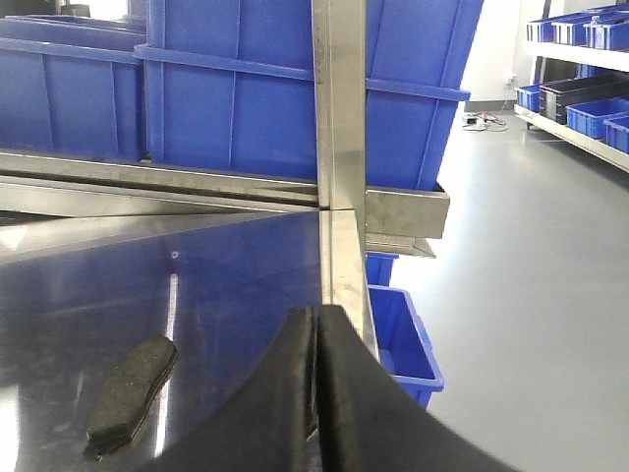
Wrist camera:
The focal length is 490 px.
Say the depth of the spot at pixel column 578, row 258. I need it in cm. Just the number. 212.6
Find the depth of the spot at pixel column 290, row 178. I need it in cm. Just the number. 72.1
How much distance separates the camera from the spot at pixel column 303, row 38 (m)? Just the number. 0.676
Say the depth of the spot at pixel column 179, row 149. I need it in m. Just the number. 0.739
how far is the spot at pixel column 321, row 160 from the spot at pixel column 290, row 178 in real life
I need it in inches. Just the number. 3.4
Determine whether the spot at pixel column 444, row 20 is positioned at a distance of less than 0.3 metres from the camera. no
